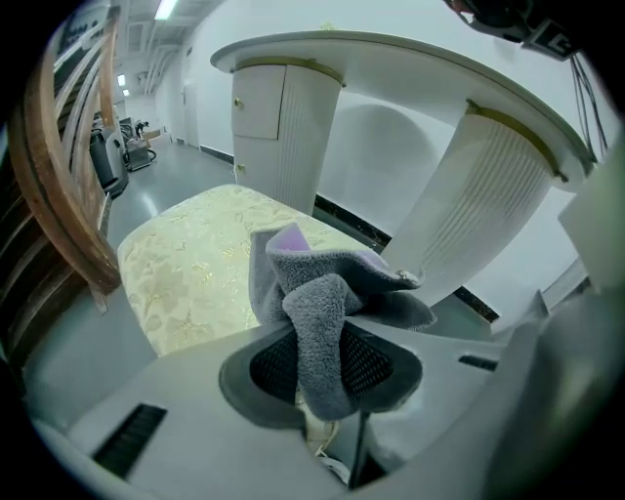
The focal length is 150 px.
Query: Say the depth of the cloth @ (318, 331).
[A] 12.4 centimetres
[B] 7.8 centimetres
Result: B
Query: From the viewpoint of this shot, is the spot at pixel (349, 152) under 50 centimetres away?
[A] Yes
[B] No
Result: B
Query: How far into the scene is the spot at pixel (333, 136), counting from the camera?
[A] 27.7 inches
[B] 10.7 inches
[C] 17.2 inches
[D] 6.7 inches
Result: A
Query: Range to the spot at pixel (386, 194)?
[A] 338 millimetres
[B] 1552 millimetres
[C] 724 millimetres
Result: C
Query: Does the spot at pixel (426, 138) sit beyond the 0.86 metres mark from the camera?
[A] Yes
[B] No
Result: B
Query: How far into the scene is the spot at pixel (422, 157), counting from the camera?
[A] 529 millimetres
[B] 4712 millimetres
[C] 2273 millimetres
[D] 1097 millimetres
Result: A
